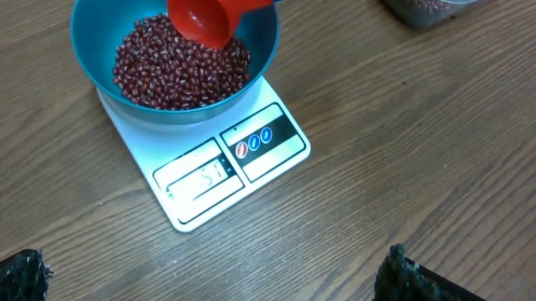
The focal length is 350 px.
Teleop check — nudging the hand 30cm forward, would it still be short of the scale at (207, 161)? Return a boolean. False
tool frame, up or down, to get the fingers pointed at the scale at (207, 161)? Down
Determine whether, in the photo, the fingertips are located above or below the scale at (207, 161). Below
